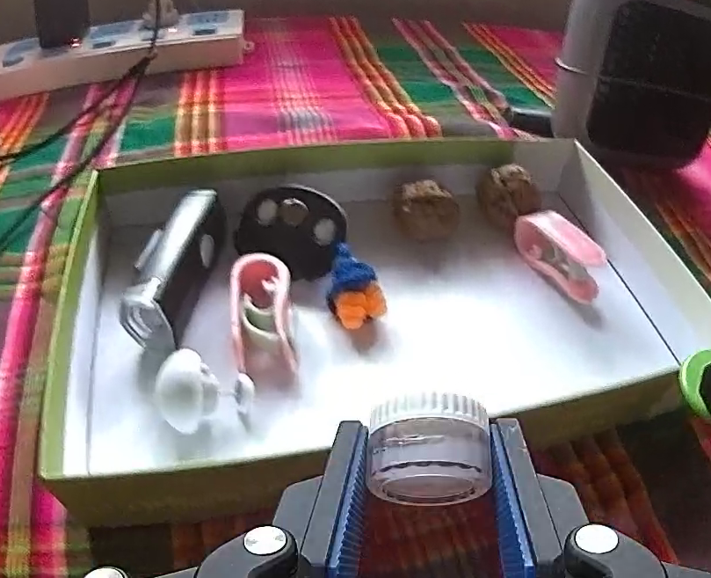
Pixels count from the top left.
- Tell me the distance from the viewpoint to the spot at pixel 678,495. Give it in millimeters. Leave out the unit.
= 160
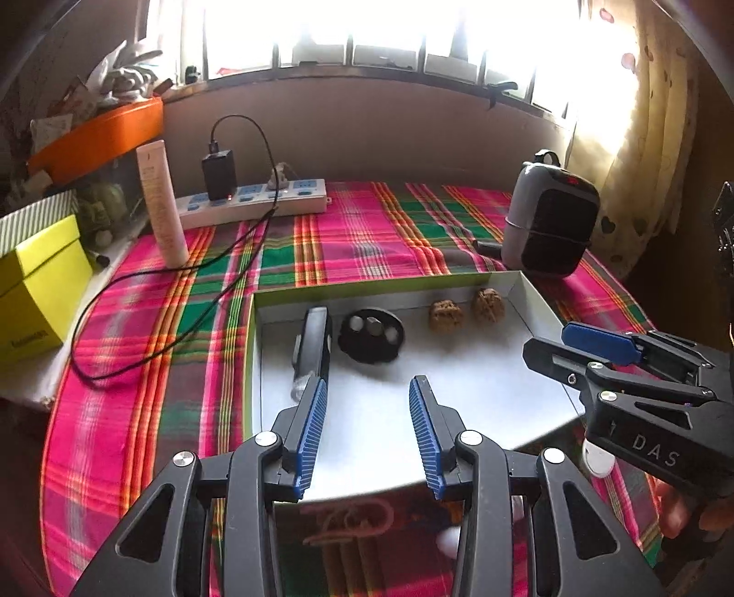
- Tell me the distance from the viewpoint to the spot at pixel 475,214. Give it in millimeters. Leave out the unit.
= 410
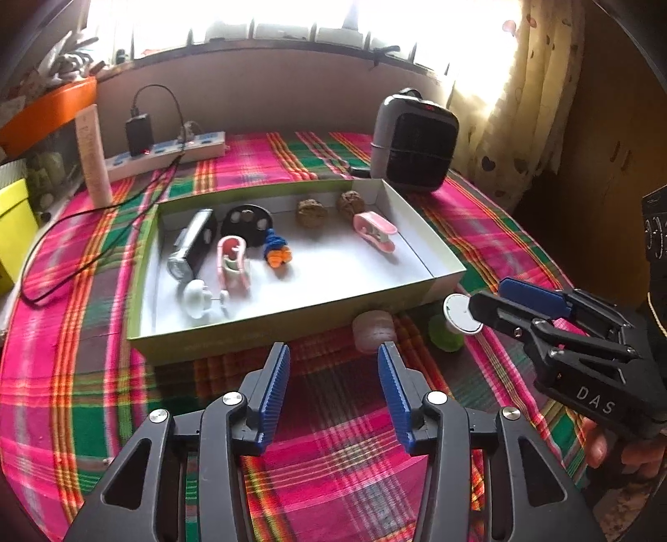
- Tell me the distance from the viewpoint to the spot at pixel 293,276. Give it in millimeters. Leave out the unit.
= 201
